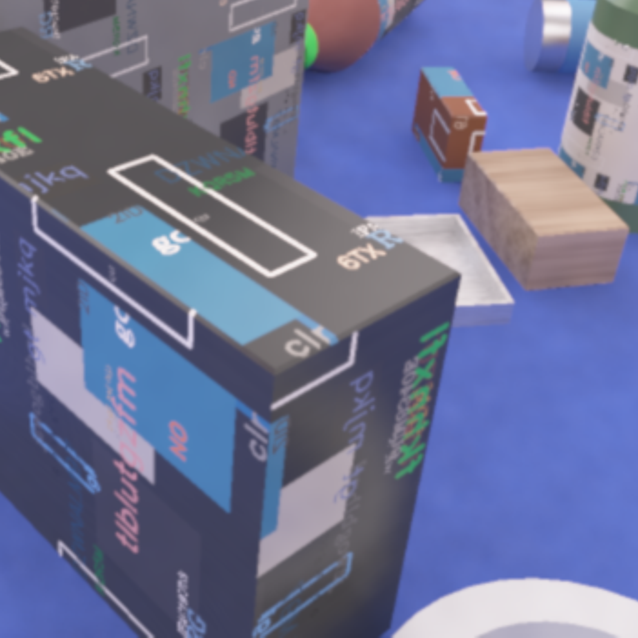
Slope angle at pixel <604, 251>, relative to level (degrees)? Roughly 90 deg
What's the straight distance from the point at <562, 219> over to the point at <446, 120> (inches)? Roughly 3.6 in
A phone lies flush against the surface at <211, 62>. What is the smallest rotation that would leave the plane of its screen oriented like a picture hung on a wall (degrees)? Roughly 0 deg
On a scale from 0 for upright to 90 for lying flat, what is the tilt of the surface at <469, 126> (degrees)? Roughly 1 deg
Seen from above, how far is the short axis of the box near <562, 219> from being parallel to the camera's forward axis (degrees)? Roughly 73 deg
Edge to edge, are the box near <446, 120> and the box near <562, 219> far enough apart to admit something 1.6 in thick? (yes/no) No
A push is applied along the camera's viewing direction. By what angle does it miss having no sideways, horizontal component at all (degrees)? Roughly 54 deg
